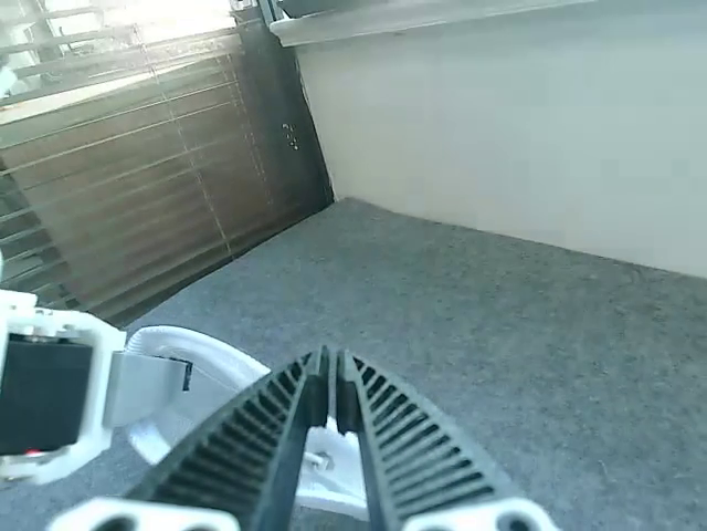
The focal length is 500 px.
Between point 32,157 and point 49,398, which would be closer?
point 49,398

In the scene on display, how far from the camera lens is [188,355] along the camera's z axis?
0.712 ft

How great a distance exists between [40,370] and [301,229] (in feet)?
2.044

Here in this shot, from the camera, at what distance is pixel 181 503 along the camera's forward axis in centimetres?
7.7

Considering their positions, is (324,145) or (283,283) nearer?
(283,283)

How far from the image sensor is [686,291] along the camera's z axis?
444mm

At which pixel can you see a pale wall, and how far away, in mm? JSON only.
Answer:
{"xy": [530, 133], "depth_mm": 520}

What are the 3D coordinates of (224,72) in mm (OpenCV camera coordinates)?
(-203, -274, 709)

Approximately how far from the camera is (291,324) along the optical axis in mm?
537

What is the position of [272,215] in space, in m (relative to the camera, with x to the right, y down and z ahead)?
(-0.155, -0.082, 0.806)

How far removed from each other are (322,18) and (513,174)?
32.1 centimetres

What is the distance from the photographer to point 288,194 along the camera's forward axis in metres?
0.815

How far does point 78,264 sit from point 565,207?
0.604m

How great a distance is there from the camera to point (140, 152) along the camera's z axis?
66.8 centimetres

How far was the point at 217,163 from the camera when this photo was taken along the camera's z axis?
73.2 cm

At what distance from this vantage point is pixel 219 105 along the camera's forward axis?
0.715 metres

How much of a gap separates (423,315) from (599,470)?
21.7 centimetres

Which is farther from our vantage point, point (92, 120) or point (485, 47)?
point (92, 120)
